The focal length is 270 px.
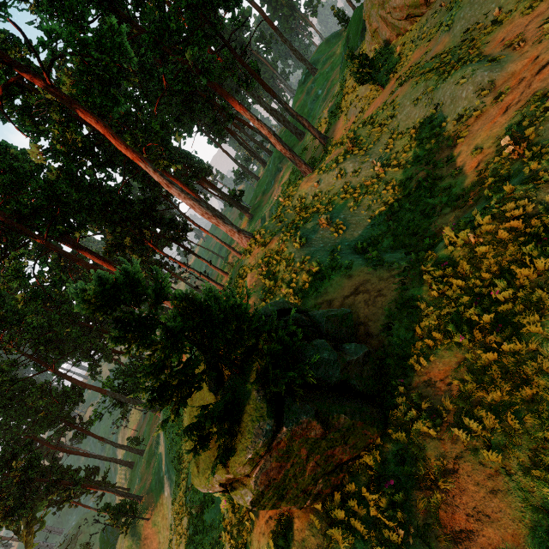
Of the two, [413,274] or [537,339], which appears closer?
[537,339]

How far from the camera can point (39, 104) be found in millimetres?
20516

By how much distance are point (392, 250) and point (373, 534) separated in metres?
8.80

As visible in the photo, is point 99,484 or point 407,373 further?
point 99,484

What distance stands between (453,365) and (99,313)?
7.12 m

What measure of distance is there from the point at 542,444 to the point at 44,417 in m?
52.9

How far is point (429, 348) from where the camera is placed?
21.5 ft

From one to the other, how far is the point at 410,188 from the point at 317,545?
13.0 m

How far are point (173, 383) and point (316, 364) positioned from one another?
2.98 meters

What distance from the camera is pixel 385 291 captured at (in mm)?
8766

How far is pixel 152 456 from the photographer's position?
42688 mm

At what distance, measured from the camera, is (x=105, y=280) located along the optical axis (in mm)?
4262

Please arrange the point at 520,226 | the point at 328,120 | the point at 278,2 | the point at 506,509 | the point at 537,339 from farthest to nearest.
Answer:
1. the point at 278,2
2. the point at 328,120
3. the point at 520,226
4. the point at 537,339
5. the point at 506,509

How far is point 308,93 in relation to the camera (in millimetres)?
46250

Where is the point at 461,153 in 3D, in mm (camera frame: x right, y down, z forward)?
(7466, -4857, 10984)

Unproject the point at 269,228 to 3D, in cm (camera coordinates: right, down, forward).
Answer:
(-30, -293, 1752)

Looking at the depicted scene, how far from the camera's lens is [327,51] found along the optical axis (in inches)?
1925

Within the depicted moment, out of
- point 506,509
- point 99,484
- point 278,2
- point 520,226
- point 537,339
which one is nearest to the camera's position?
point 506,509

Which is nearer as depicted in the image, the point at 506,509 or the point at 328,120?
the point at 506,509

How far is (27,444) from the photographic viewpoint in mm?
34812

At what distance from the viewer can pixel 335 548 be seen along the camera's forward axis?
5086mm

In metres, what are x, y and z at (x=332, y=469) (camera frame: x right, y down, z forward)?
(1.17, 3.96, 5.57)

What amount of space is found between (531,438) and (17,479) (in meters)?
45.7
